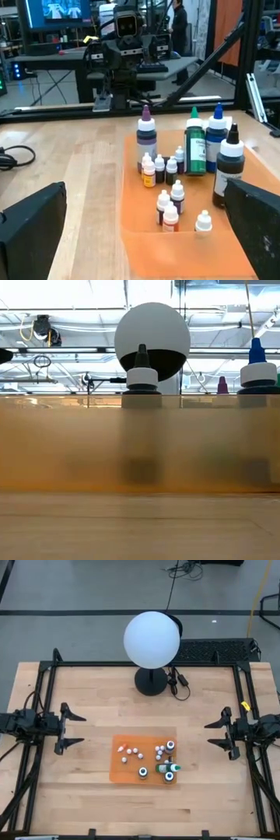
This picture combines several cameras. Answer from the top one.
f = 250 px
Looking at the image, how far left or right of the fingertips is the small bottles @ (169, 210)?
4.7 centimeters to the right
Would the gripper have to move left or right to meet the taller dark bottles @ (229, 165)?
Right
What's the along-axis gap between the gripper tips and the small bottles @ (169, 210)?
Approx. 15.7 centimeters
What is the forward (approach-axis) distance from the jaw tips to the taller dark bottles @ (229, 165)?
Approx. 19.6 centimeters
